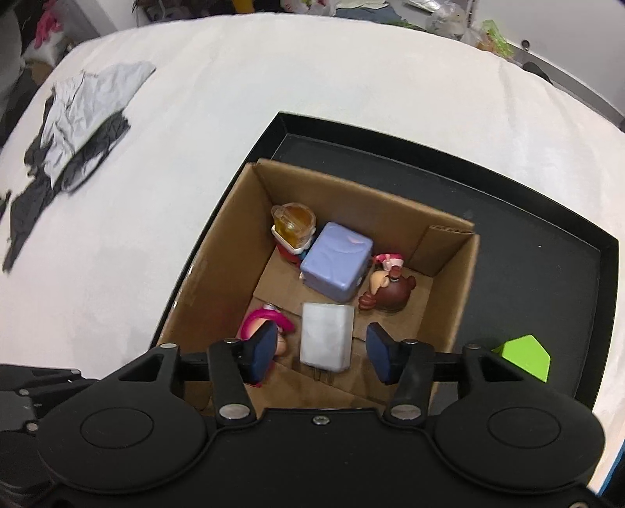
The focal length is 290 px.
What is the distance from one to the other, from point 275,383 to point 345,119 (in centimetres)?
29.0

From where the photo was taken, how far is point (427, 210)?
16.1cm

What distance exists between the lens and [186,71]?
1.322 ft

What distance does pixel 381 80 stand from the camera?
329mm

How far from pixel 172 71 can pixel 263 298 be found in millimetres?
479

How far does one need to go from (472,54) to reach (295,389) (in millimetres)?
510

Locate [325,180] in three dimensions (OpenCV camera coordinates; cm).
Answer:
(0.3, -4.7, 17.6)

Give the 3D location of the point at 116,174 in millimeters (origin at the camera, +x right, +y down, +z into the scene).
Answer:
(-312, -126, 350)

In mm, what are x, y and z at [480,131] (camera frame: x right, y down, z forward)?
(193, -152, 291)

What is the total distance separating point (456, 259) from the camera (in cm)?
17.6

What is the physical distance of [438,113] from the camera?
0.304 meters

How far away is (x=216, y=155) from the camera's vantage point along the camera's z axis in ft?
1.061

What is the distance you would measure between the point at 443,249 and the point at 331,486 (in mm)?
173

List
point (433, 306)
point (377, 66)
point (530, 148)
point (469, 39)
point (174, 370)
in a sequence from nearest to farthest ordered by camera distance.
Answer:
point (174, 370), point (433, 306), point (530, 148), point (377, 66), point (469, 39)

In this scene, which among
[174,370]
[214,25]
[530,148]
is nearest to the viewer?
[174,370]

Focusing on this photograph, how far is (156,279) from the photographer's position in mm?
281

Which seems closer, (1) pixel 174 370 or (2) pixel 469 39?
(1) pixel 174 370

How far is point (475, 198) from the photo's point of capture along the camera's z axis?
265mm

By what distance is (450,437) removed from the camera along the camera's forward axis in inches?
1.80

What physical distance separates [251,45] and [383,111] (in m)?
0.283

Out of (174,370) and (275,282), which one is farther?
(275,282)

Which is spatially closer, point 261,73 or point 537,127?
point 537,127

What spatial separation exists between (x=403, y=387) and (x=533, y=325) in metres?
0.242
